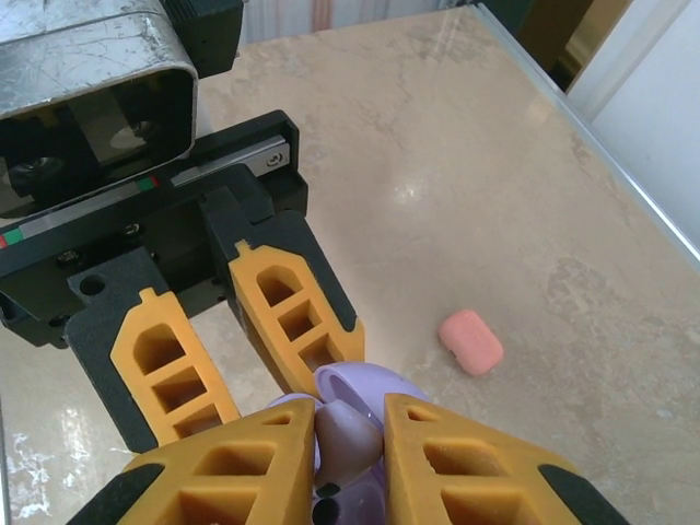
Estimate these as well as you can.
The table seen at <459, 164> closer than 40 cm to the lens?
No.
I want to know how far the surface at <444, 241> is from the camera.
The surface at <444, 241> sits 48.0 cm from the camera.
Depth of the coral-red case seen at <470, 342> from the viewer?
The coral-red case seen at <470, 342> sits 40.4 cm from the camera.
Estimate how far the table seen at <459, 164> lies from the coral-red case seen at <470, 342> in the physical scene.
From the coral-red case seen at <470, 342> to the table seen at <459, 164> it is 23.9 cm.
depth from camera for the surface at <292, 100>
The estimated depth of the surface at <292, 100> from the camera is 55.8 cm.
Does the surface at <203, 154> sit beyond the 5 cm mark from the camera?
Yes.
